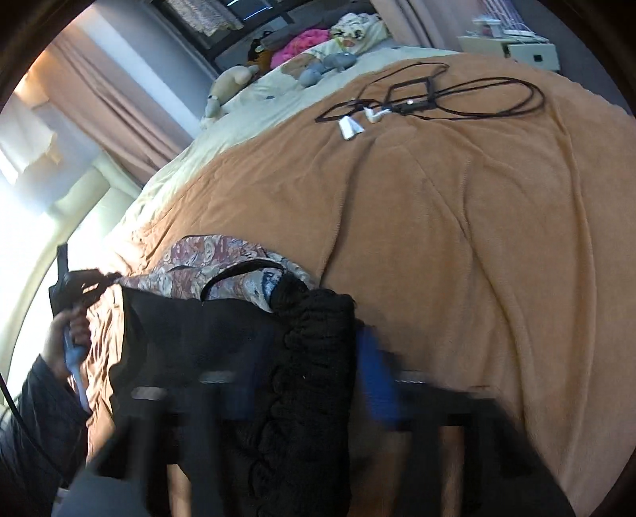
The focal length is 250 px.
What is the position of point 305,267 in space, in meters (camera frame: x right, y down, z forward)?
(-0.013, -0.002, 0.226)

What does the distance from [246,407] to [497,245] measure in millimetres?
168

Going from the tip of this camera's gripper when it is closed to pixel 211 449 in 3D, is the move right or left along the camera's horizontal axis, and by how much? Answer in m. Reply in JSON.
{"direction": "left", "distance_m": 0.030}

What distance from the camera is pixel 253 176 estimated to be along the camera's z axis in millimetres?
427

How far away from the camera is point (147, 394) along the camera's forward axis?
68 mm

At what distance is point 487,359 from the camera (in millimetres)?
107

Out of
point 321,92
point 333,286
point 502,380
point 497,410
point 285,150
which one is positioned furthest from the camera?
point 321,92

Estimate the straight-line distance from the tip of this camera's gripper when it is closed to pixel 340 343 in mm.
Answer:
17

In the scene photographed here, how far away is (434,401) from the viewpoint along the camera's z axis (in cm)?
6.8

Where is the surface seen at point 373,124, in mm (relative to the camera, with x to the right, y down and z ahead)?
(72, -196, 294)

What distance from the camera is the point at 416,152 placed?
0.22m

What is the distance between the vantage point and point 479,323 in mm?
121

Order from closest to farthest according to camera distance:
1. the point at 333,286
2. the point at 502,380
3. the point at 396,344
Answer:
the point at 502,380 → the point at 396,344 → the point at 333,286

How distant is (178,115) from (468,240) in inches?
61.55

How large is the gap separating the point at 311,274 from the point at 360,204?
80mm

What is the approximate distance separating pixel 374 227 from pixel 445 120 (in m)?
0.17

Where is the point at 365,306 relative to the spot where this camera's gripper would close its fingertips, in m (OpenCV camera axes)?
(0.031, -0.011, 0.043)

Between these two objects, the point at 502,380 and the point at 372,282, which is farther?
the point at 372,282

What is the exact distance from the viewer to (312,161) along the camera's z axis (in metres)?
0.32

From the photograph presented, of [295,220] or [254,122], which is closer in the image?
[295,220]

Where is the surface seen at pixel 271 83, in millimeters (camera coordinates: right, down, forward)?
(-249, -957, 1014)

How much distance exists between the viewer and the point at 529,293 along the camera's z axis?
0.11 meters

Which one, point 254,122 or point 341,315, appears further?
point 254,122

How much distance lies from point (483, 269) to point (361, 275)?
0.09m

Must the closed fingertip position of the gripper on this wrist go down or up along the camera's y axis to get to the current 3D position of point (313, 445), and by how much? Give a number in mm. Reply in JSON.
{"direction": "down", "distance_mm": 58}

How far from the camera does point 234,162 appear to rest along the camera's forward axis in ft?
1.92
